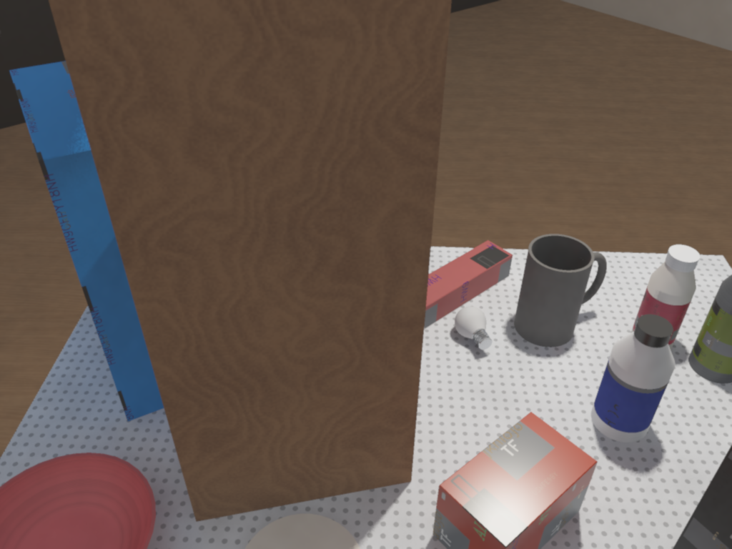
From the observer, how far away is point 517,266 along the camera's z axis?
86.0cm

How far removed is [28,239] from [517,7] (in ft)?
9.837

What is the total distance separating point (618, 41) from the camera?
335.2cm

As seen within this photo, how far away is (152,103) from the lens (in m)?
0.340

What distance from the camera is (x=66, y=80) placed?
0.589 m

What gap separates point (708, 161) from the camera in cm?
236.6

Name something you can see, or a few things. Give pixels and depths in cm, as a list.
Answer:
- bottle (635, 380): 59.1 cm
- box (87, 229): 52.2 cm

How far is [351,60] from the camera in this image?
1.144 feet

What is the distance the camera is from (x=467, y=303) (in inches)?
31.58

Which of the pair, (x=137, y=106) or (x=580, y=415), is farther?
(x=580, y=415)

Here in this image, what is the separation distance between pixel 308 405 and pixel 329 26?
0.289 meters

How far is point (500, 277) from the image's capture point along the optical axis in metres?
0.830

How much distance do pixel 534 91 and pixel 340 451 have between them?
2592 mm

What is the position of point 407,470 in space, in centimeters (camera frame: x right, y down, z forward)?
(3.7, 17.7, 59.3)

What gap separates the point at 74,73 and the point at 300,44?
0.112 metres

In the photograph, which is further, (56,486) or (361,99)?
(56,486)

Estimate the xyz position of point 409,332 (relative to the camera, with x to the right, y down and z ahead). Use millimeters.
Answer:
(32, 42, 484)

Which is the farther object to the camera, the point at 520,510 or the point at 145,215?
the point at 520,510
